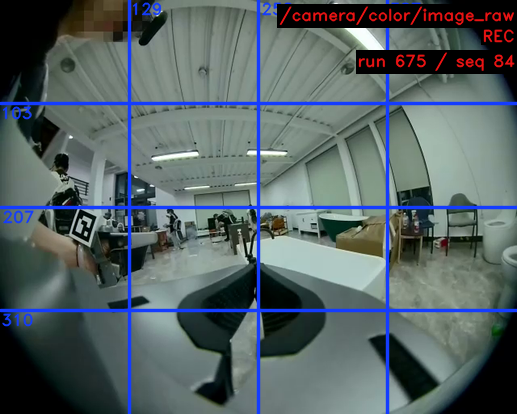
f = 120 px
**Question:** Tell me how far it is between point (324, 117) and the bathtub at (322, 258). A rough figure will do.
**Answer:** 10 feet

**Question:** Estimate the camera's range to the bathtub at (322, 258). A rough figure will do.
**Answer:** 3 feet

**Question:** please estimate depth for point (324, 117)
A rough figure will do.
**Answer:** 8 feet

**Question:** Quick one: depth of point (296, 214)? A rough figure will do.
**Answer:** 14 feet

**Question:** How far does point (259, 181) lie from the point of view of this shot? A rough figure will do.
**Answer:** 18 feet

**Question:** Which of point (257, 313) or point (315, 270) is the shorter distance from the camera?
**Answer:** point (315, 270)

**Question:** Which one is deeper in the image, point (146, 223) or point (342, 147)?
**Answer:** point (146, 223)

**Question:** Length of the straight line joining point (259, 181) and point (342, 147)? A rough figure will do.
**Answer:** 12 feet

